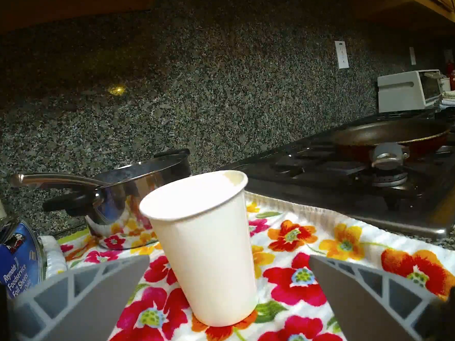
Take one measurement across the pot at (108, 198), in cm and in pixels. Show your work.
True span: about 11.4 cm
Opposite edges: (100, 173), (112, 248)
Span in the image = sqrt((112 - 100)^2 + (248 - 173)^2) = 76 px
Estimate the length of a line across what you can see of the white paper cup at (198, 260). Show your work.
True span: about 12.2 cm
Opposite edges: (192, 176), (204, 323)
Span in the image = sqrt((204 - 192)^2 + (323 - 176)^2) = 147 px
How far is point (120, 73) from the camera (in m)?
0.552
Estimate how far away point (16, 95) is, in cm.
44.6
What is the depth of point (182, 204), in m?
0.209
